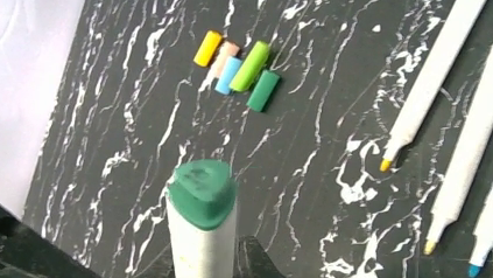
- Quick check: width of the teal cap near [203, 189] (centimetres)?
= 1.2
- What is the distance between the camera and the teal cap near [203, 189] (centimetres)?
= 7.9
